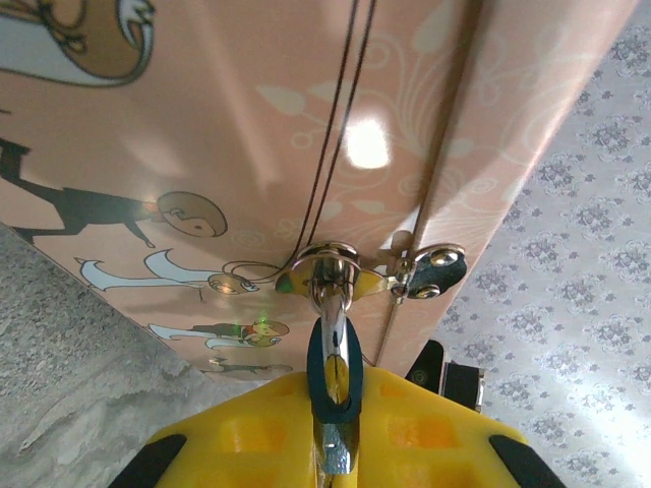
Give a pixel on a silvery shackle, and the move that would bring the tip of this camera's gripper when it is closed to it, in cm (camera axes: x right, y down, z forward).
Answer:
[332, 295], offset (-0.1, -2.5, -1.4)

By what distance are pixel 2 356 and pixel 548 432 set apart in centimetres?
75.8

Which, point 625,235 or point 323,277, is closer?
point 323,277

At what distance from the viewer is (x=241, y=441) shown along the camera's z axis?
7.2 cm

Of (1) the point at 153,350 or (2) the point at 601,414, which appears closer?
(1) the point at 153,350

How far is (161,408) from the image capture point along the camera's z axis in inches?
7.88

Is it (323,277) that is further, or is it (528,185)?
(528,185)

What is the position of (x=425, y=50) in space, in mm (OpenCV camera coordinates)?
(11, -23, 47)

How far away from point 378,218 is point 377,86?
0.026 metres

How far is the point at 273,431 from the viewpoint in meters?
0.070

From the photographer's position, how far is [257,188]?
66 millimetres

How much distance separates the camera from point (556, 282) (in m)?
0.610

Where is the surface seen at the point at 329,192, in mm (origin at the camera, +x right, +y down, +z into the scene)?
(0, -9, 67)

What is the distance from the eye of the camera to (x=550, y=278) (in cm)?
61.0

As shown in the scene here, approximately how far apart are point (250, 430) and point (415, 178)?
0.170 feet

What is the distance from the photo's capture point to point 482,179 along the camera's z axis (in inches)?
2.48

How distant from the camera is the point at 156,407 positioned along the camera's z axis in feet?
0.640

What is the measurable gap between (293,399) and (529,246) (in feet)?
2.019

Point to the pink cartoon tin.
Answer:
(254, 112)

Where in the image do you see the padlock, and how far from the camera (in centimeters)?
[336,378], 7.4 centimeters
